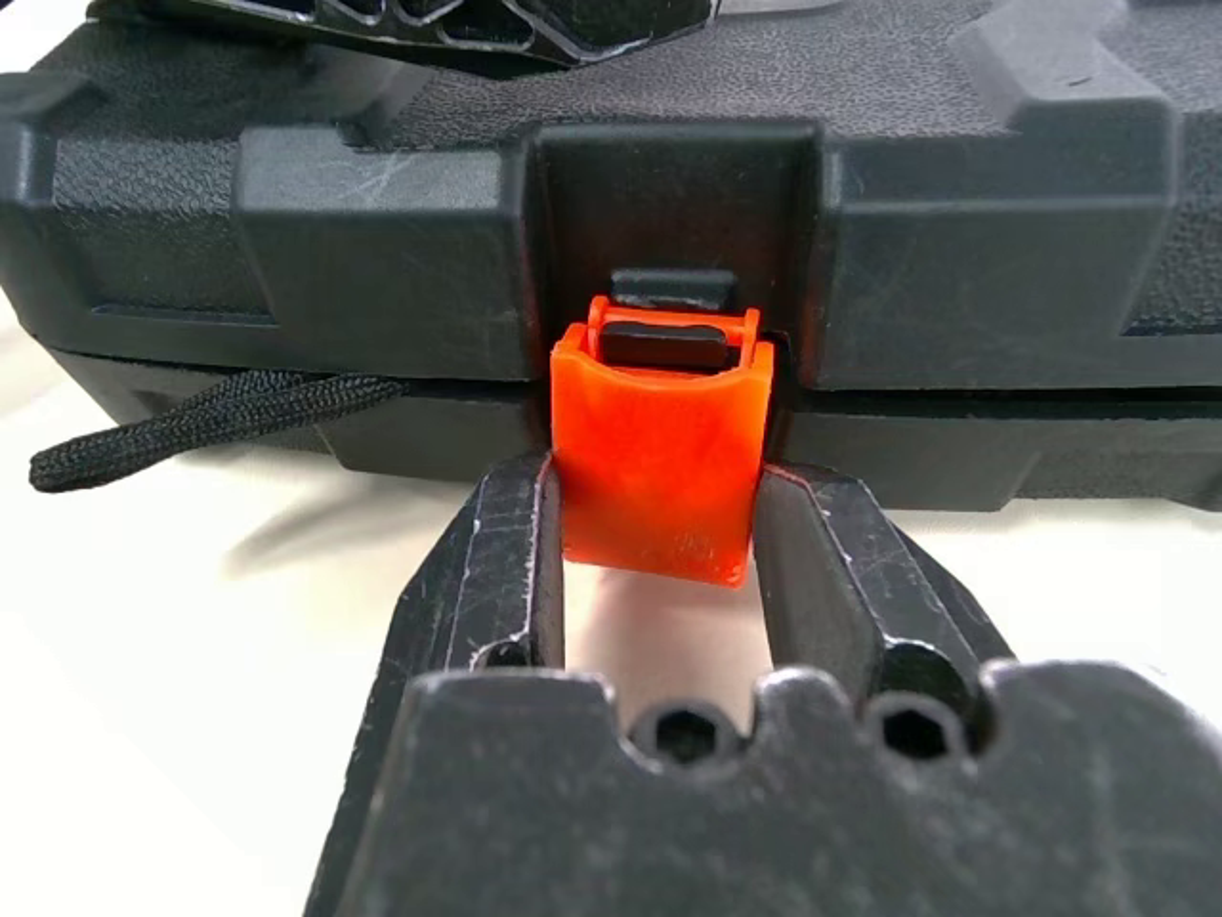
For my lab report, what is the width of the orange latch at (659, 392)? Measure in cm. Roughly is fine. ~3 centimeters.
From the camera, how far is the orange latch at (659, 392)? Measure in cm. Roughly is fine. ~9 centimeters.
